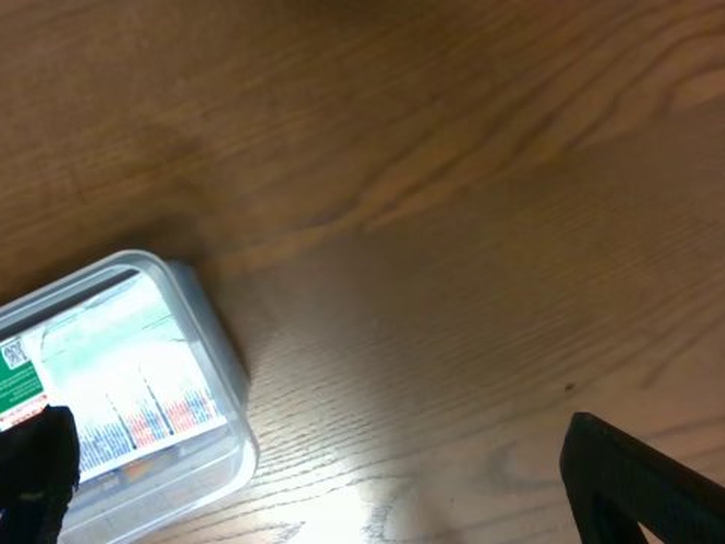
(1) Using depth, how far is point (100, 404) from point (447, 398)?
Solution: 0.227 metres
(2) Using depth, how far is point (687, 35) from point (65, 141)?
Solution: 0.419 metres
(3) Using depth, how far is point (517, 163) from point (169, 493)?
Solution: 0.320 metres
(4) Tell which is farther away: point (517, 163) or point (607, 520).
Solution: Point (517, 163)
